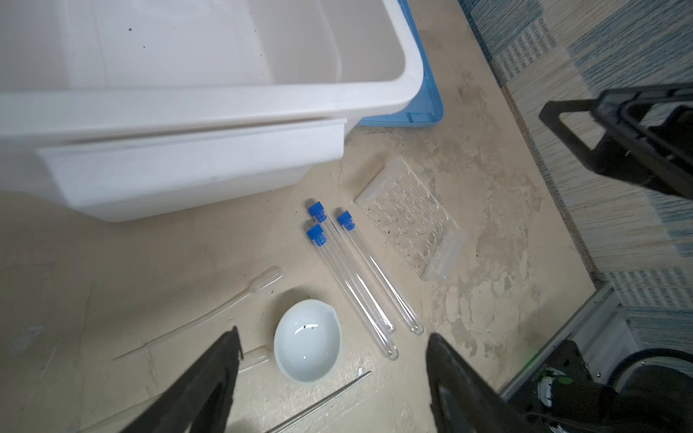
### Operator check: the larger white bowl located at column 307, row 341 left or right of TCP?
left

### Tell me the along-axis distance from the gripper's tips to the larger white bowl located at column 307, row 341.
0.094m

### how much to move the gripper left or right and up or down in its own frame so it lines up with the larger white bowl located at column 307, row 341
left 0.022m, down 0.123m

